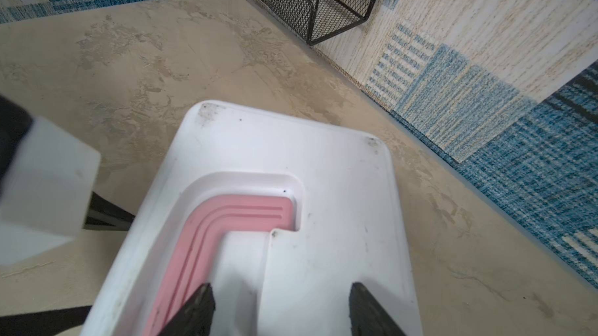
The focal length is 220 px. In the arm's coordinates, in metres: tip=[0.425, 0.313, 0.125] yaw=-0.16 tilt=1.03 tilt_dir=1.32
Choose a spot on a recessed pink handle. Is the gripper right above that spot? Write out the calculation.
Recessed pink handle: at (207, 225)
Going straight down, the gripper lands at: (277, 300)
Error right in the picture ≈ -0.035 m
Error up in the picture ≈ 0.033 m
Picture right, in the arm's axes = (cos(yaw), sin(yaw)) = (cos(-0.16), sin(-0.16)) = (0.987, -0.159)
Picture up, in the arm's axes = (-sin(yaw), cos(yaw)) = (0.159, 0.987)
Move = error right * picture right + error up * picture up = -0.035 * (0.987, -0.159) + 0.033 * (0.159, 0.987) = (-0.029, 0.038) m
Goal = tip + move = (0.425, 0.313) + (-0.029, 0.038) = (0.396, 0.351) m
Distance to move = sqrt((-0.029)^2 + 0.038^2) = 0.048 m
Lined up (within 0.02 m)? 0.048 >= 0.02, so no
